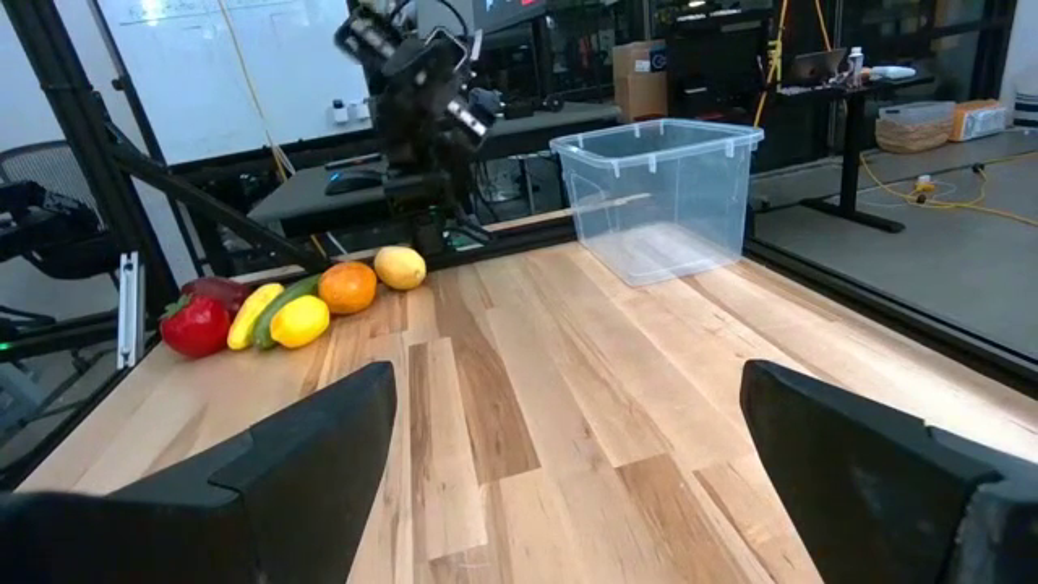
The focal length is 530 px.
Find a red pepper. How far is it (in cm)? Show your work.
Pixel: (197, 318)
Opposite edges: (163, 319), (226, 333)
Apparent span = √((226 − 163)² + (333 − 319)²) = 65 px
Real span ≈ 7.0 cm
Distance = focal length × real span ÷ apparent span = 530 × 7.0 ÷ 65 = 57.1 cm
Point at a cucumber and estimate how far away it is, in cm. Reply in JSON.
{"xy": [304, 286], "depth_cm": 64.4}
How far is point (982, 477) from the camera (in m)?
0.061
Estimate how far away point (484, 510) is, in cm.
32.5
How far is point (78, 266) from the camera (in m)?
2.450
